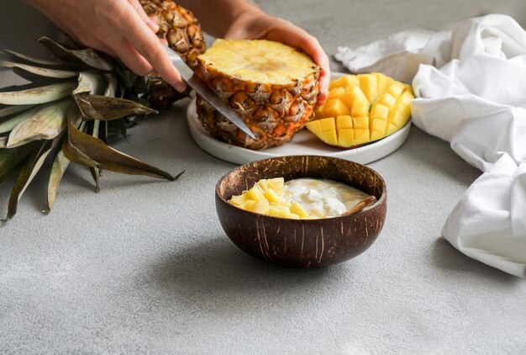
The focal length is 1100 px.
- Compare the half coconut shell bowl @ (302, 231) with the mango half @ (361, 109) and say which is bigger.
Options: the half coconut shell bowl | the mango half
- the half coconut shell bowl
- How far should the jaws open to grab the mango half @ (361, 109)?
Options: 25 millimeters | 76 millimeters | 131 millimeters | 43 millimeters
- 76 millimeters
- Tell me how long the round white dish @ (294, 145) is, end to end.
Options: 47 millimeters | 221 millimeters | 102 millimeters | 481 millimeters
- 221 millimeters
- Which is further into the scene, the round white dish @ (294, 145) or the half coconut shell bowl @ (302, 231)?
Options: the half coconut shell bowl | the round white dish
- the round white dish
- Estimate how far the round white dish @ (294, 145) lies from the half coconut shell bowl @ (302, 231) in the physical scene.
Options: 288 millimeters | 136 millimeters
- 288 millimeters
